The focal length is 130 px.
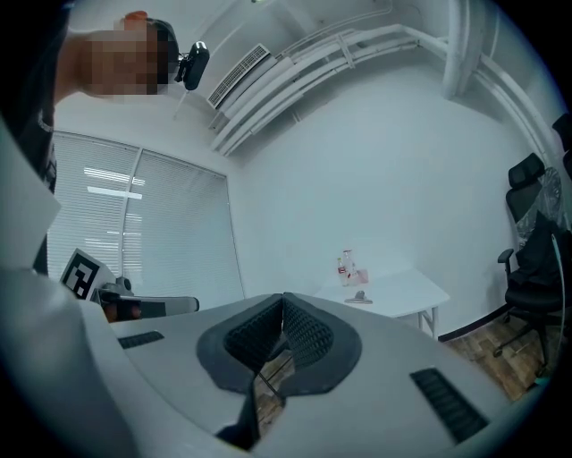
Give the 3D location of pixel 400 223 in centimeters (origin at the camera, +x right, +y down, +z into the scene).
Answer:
(89.6, -3.4, 84.7)

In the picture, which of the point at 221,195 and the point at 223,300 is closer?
the point at 223,300

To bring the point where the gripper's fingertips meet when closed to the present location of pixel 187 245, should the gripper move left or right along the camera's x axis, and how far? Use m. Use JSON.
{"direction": "left", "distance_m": 0.920}

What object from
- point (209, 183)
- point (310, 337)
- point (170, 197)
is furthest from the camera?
point (209, 183)

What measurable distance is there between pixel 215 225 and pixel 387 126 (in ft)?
6.653

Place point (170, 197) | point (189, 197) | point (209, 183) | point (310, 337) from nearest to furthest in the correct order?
point (310, 337) < point (170, 197) < point (189, 197) < point (209, 183)

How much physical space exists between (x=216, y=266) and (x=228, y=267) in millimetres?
134

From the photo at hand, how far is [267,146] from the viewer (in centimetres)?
173.3

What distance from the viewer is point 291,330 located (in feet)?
0.265

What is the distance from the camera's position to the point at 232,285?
1342mm

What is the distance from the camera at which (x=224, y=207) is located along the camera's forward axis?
159.2 centimetres

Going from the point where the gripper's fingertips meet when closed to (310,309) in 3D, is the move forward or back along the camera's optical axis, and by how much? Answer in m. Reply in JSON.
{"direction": "back", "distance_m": 0.033}

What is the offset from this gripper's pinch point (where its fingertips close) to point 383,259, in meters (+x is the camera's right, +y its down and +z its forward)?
(0.790, 0.201, 0.799)

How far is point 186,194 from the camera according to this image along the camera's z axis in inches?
48.95

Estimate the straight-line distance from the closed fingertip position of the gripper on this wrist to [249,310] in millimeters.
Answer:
36

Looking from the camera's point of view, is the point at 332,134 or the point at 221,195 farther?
the point at 221,195

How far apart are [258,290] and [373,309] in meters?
1.331

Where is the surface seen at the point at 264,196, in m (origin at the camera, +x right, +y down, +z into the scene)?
(-0.245, -0.397, 1.673)

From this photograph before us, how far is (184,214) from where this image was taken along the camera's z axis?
1.184 meters

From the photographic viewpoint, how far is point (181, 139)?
1299 mm

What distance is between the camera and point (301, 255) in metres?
1.323

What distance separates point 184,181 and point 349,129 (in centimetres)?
183.7

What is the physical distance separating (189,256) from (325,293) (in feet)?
4.157

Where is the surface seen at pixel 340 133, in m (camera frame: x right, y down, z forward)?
(0.570, -0.961, 1.158)

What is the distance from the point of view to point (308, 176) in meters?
1.339

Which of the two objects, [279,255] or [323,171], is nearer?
[323,171]

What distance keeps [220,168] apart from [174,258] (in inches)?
51.32
